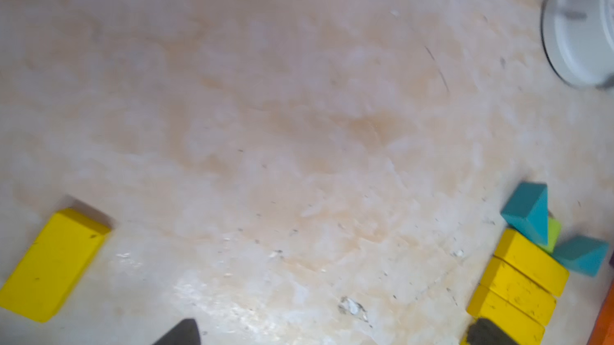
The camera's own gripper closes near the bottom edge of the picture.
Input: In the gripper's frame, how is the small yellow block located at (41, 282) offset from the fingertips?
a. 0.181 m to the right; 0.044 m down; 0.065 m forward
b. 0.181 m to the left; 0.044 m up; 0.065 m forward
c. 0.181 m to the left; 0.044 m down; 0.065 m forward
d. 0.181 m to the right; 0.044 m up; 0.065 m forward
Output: c.
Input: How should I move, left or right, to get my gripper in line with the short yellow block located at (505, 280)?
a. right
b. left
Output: a.
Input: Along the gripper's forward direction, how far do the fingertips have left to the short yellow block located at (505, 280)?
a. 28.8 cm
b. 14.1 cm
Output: b.
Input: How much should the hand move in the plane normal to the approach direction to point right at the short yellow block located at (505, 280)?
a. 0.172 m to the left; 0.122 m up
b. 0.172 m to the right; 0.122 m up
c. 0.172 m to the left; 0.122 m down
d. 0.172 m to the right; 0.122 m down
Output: d.
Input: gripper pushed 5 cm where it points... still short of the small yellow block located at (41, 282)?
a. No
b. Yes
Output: b.
